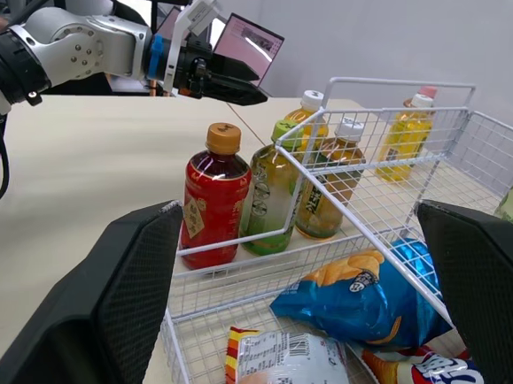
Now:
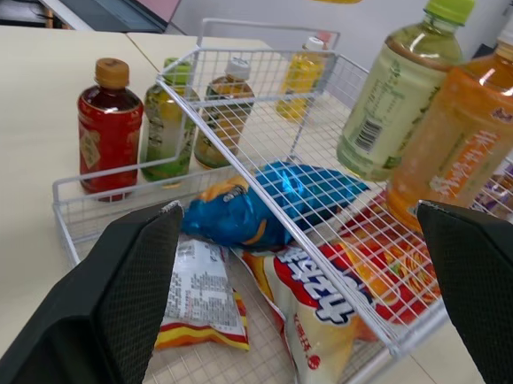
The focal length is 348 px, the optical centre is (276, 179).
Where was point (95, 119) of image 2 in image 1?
[203, 186]
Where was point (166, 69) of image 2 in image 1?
[287, 133]
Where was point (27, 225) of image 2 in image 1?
hidden
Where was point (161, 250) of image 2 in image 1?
on the gripper
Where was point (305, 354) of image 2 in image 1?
out of view
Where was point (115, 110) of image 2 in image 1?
[223, 176]
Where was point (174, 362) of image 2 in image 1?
out of view
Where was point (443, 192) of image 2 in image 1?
out of view
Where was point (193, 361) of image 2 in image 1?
out of view
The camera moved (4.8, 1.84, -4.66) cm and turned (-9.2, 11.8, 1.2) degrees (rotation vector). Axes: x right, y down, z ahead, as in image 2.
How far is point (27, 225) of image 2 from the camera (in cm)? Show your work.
Match in image 1: hidden, so can't triangulate
Estimated depth ~ 35.4 cm
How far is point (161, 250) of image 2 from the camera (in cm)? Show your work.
Match in image 1: it moves with the camera, so can't triangulate
Estimated depth ~ 8.3 cm
